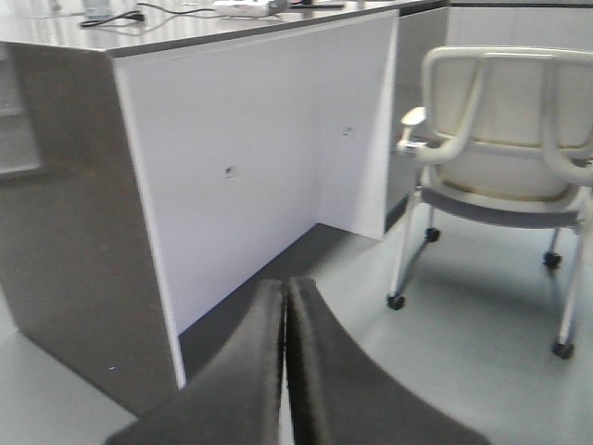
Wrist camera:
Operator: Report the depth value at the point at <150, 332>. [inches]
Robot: 38.4 in.
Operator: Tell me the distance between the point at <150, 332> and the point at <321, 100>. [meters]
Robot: 1.167 m.
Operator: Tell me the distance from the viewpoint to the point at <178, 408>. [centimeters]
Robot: 6.5 cm.
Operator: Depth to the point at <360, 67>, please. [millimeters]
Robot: 1669 mm.
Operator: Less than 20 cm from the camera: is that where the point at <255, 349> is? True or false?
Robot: True.
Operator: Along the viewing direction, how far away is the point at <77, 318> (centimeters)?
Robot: 115.7 cm.
